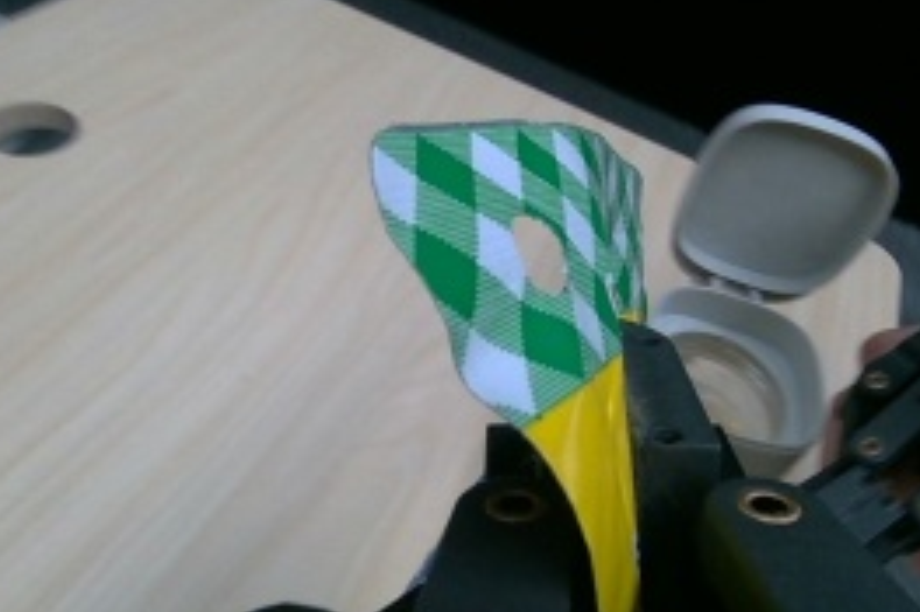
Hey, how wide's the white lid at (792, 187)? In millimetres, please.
about 76 millimetres

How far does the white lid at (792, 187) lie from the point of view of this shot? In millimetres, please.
about 296 millimetres

